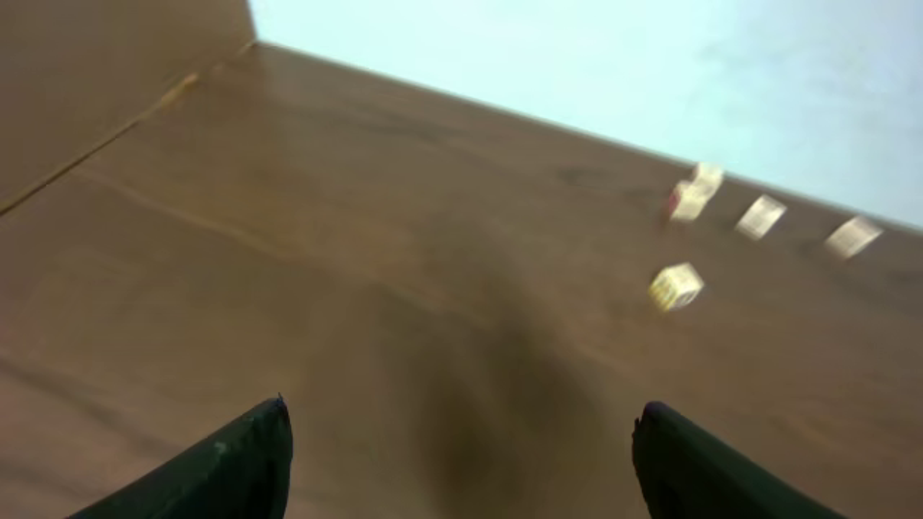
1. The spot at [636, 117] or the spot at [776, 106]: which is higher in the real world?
spot at [776, 106]
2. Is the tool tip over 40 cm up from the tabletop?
No.
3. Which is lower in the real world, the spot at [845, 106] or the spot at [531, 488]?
spot at [531, 488]
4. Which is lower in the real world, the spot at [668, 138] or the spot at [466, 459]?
spot at [466, 459]
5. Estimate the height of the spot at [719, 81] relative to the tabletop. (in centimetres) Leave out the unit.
11.8
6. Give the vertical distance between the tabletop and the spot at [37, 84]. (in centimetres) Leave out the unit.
8.9
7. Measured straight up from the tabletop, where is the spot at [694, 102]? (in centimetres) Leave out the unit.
8.5
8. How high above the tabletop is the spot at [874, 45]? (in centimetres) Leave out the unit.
19.0
